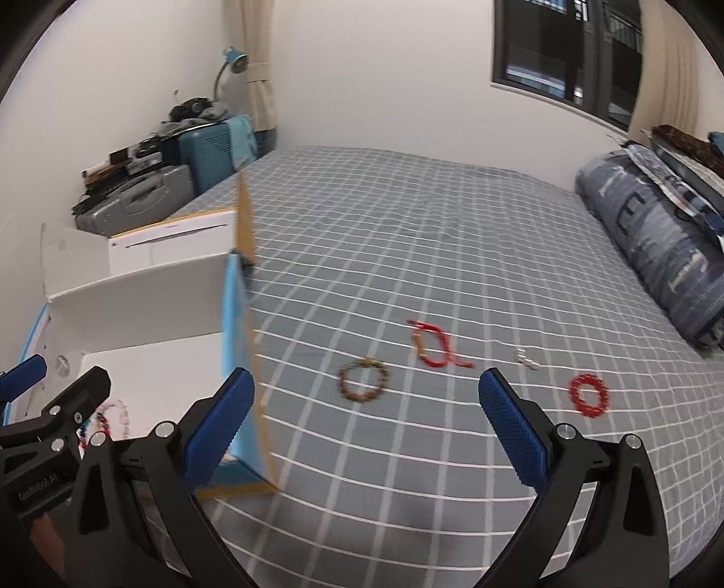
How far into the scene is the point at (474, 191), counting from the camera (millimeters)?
882
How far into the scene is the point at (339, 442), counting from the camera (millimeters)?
252
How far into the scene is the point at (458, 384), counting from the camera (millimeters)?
307
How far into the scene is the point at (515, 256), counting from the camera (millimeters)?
592
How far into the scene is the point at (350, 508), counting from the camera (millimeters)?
199
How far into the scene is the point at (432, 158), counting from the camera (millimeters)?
1048
